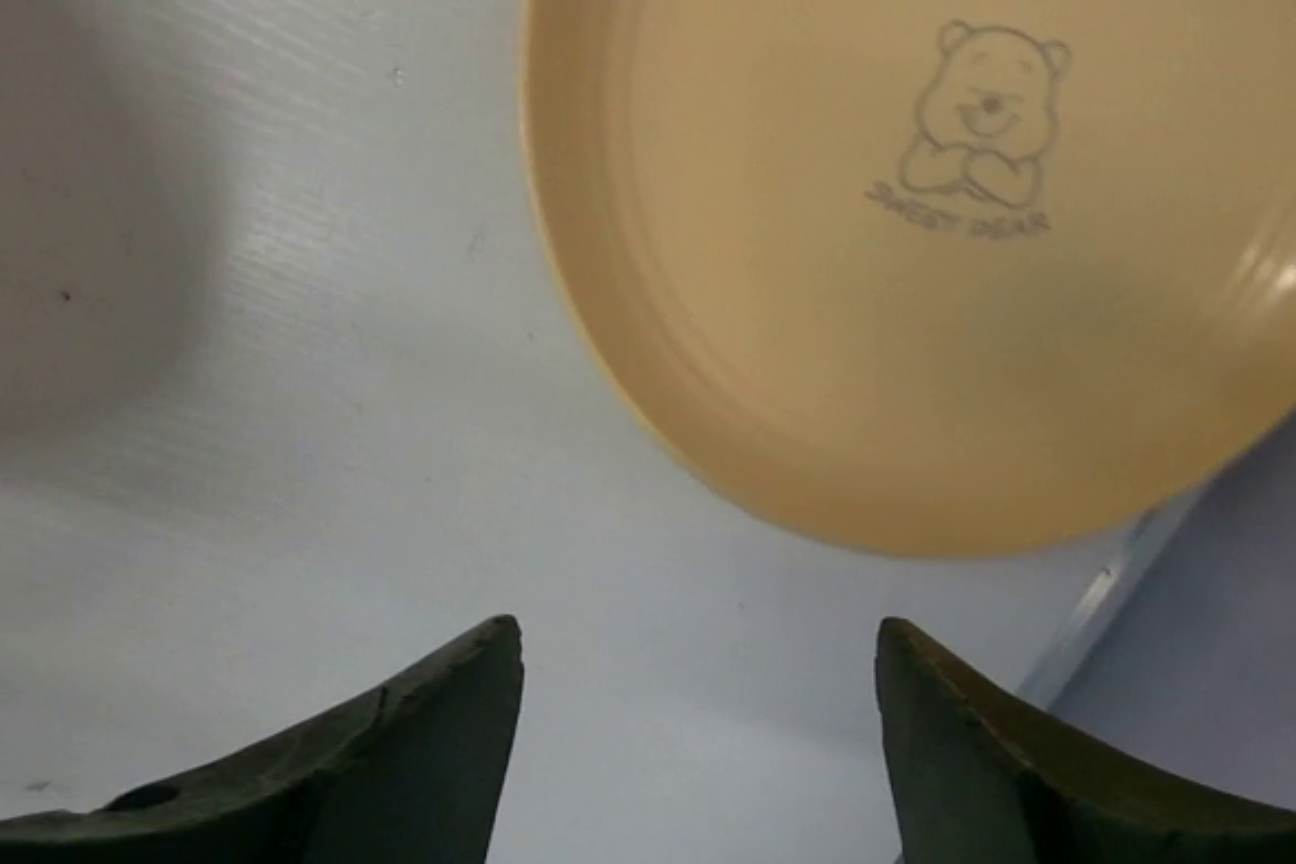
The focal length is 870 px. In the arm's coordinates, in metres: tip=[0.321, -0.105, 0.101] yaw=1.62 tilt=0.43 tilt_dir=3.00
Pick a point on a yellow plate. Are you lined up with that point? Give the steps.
Yellow plate: pixel (952, 277)
Going straight down, the gripper lands at: (683, 485)
Gap right in the picture ≈ 0.067 m
Gap up in the picture ≈ 0.044 m
Picture right, in the arm's axes = (cos(yaw), sin(yaw)) = (cos(1.62), sin(1.62)) = (-0.049, 0.999)
Picture up, in the arm's axes = (-sin(yaw), cos(yaw)) = (-0.999, -0.049)
Move = gap right * picture right + gap up * picture up = 0.067 * (-0.049, 0.999) + 0.044 * (-0.999, -0.049) = (-0.047, 0.065) m
New position = tip + move = (0.321, -0.105) + (-0.047, 0.065) = (0.274, -0.040) m
Length of the move = sqrt((-0.047)^2 + 0.065^2) = 0.080 m
Lined up (within 0.02 m)? 0.080 >= 0.02, so no
